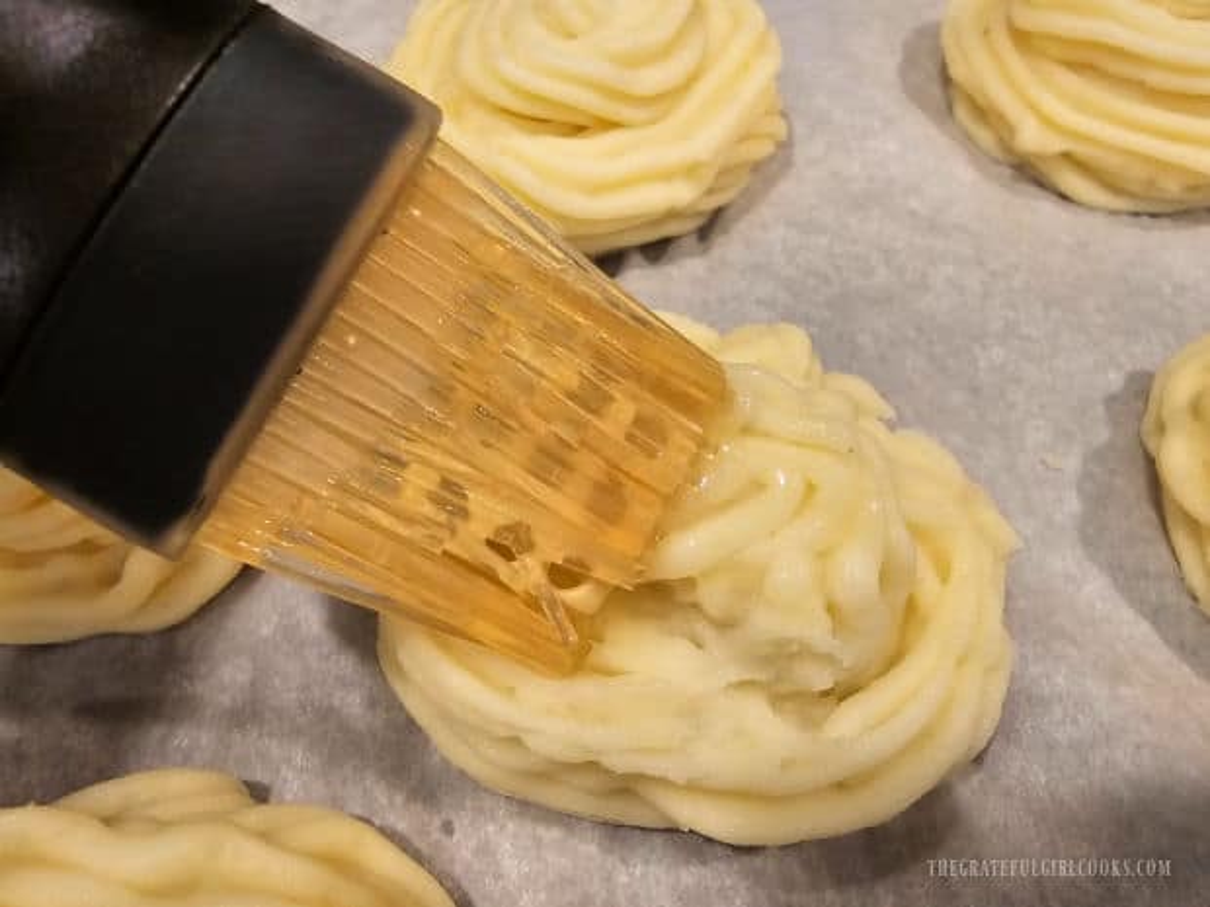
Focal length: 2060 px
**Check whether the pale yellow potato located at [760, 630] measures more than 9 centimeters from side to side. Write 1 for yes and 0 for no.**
0

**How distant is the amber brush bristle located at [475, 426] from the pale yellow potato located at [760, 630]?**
It comes to 3.8 centimeters.

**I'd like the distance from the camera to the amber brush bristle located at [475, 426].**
Depth: 19.2 centimeters.

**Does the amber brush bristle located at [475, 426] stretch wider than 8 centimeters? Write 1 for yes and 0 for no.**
0

